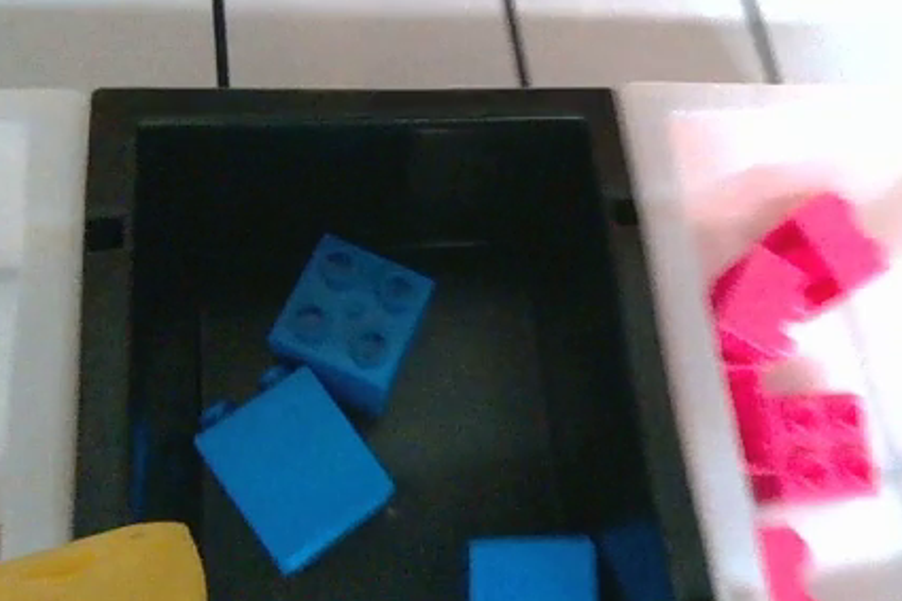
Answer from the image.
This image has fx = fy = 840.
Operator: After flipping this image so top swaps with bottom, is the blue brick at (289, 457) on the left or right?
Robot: Left.
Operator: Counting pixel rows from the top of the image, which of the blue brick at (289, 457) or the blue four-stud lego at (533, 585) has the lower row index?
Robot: The blue brick.
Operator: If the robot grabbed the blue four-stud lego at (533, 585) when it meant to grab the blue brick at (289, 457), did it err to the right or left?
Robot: Right.
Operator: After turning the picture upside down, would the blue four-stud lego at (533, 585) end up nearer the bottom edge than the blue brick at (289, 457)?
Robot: No.
